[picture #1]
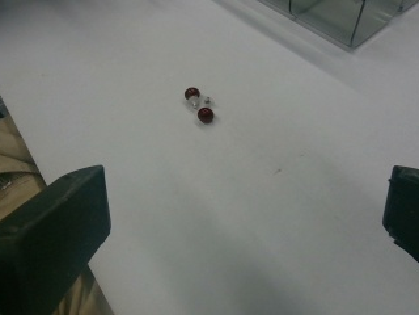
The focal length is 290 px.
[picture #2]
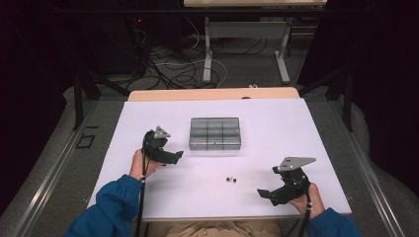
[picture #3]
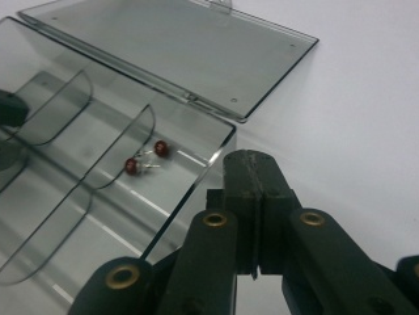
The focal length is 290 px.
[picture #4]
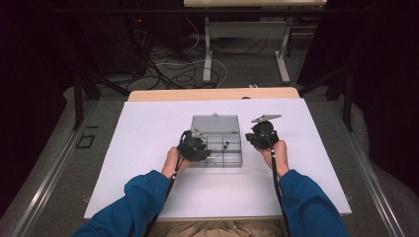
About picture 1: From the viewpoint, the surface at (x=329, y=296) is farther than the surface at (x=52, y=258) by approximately 7.2 centimetres.
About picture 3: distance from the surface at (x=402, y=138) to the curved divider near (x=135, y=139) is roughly 17.3 centimetres
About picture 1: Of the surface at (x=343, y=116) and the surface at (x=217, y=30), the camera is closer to the surface at (x=343, y=116).
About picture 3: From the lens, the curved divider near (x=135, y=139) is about 19.3 centimetres away.
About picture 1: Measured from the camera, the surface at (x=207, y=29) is 25.2 centimetres away.
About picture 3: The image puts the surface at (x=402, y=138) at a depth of 17.5 centimetres.
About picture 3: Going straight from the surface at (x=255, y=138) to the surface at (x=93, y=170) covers 10.7 centimetres.
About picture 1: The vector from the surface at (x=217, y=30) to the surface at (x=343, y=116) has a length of 13.3 centimetres.
